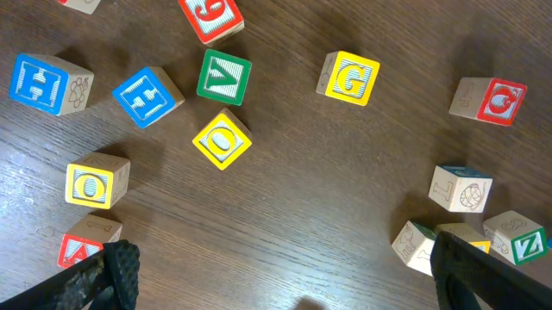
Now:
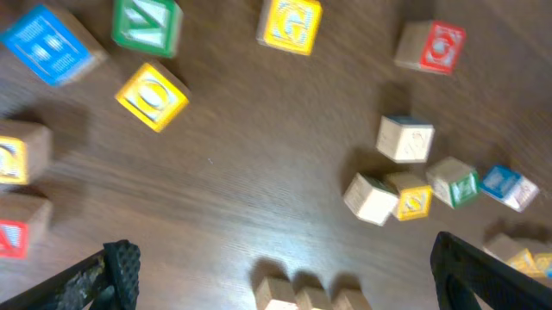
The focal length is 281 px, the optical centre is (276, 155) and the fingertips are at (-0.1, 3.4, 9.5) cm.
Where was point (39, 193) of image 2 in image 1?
[116, 218]
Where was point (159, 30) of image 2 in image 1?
[233, 84]
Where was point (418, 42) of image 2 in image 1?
[476, 96]
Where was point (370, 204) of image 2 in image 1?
[422, 254]
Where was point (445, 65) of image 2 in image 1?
[505, 118]
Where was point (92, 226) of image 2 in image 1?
[154, 250]
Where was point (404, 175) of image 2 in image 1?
[460, 226]
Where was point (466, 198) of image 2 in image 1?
[530, 255]
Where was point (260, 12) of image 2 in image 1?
[322, 68]
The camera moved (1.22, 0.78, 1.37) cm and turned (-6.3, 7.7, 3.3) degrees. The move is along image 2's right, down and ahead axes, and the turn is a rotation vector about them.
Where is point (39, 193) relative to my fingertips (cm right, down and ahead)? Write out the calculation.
In image 1: (116, 218)
Lens distortion: small
Without the rotation = (116, 218) rotated by (6.3, -7.7, -3.3) degrees = (69, 201)
Parallax in x = 69 − 39 = 30 px
Pixels from centre = 69 − 276 = -207 px
Depth = (focal length × move right − pixels from centre × move ahead) ÷ parallax = (281 × 1.22 − (-207) × 1.37) ÷ 30 = (342.82 − (-283.59)) ÷ 30 = 626.41 ÷ 30 = 20.9 cm
Right of the camera ≈ -17.9 cm
Down from the camera ≈ 2.9 cm
From the fingertips = (right, down, depth) − fingertips = (-17.9, 2.9, 20.9) − (-0.1, 3.4, 9.5) = (-17.8, -0.5, 11.4) cm
Between the fingers? no
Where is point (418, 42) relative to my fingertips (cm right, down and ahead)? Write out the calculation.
In image 1: (476, 96)
Lens distortion: small
Without the rotation = (476, 96) rotated by (6.3, -7.7, -3.3) degrees = (424, 59)
Parallax in y = 59 − 42 = 17 px
Pixels from centre = 59 − 155 = -96 px
Depth = (focal length × move down − pixels from centre × move ahead) ÷ parallax = (281 × 0.78 − (-96) × 1.37) ÷ 17 = (219.18 − (-131.52)) ÷ 17 = 350.7 ÷ 17 = 20.6 cm
Right of the camera = (x − centre x) × depth ÷ focal length = (418 − 276) × 20.6 ÷ 281 = 10.4 cm
Down from the camera = (y − centre y) × depth ÷ focal length = (42 − 155) × 20.6 ÷ 281 = -8.3 cm
From the fingertips = (right, down, depth) − fingertips = (10.4, -8.3, 20.6) − (-0.1, 3.4, 9.5) = (10.5, -11.7, 11.1) cm
Between the fingers? no
